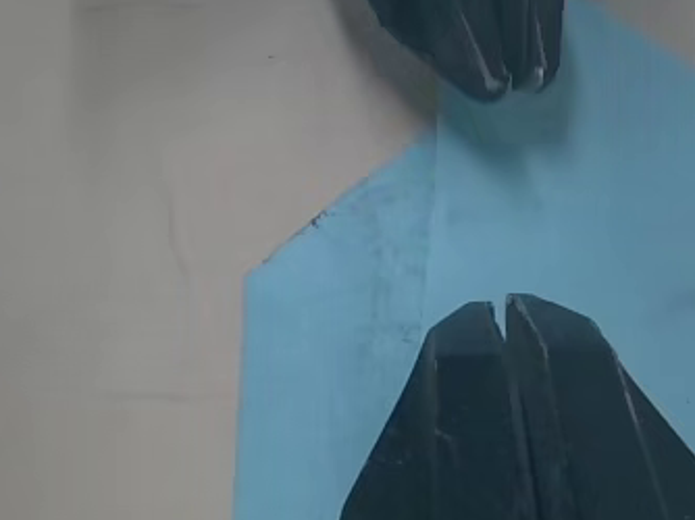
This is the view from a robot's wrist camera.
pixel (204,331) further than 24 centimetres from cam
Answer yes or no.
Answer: no
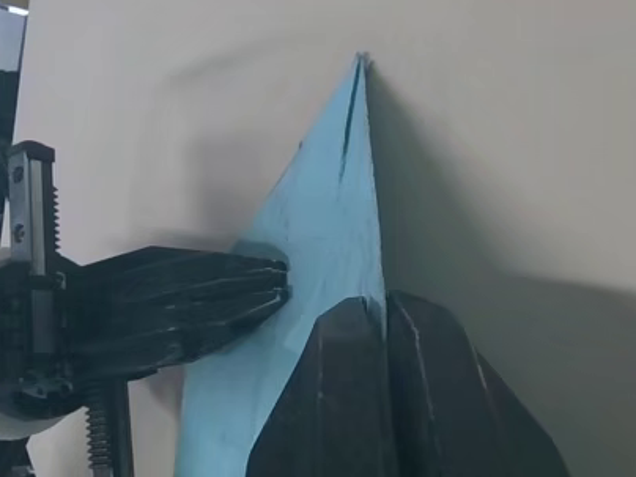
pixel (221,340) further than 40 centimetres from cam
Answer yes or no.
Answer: no
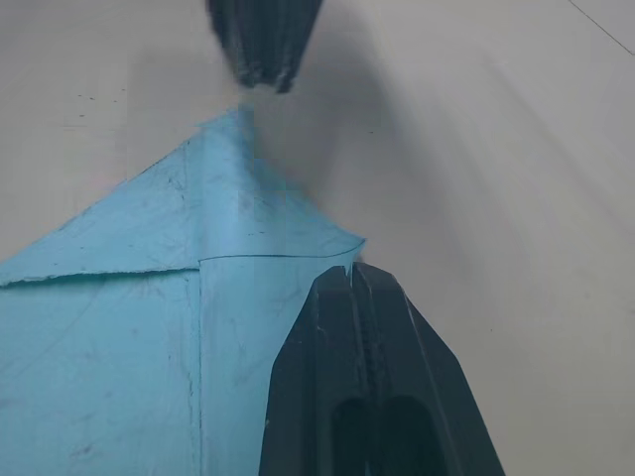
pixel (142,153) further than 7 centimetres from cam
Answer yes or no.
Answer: yes
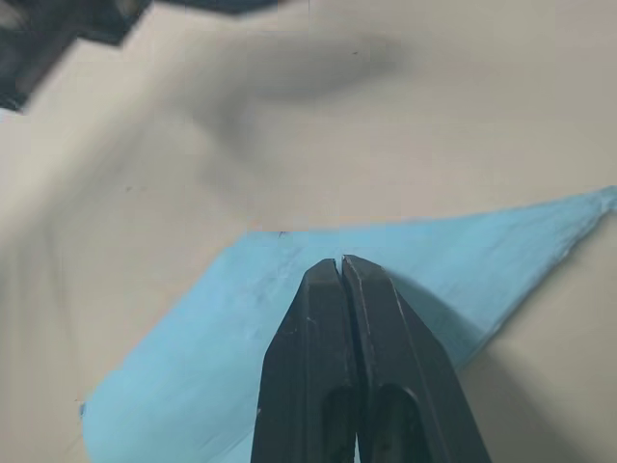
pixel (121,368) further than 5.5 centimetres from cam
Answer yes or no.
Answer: yes
